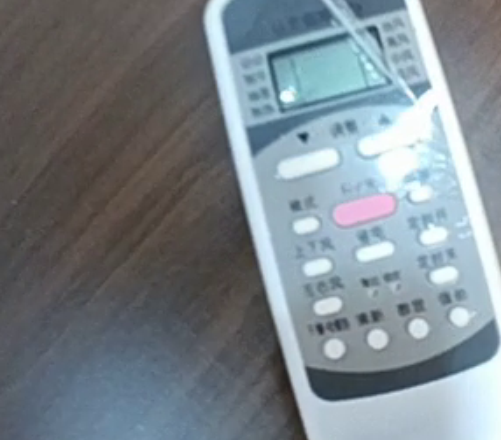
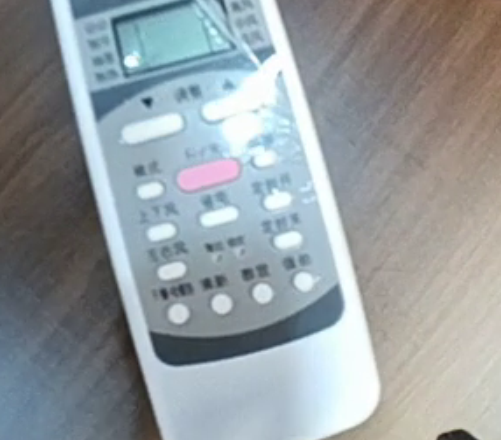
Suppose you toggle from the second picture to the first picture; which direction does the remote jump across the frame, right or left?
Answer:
Right
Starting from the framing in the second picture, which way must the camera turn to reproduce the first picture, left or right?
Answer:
Left
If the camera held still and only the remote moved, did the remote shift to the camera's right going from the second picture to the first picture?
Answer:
Yes
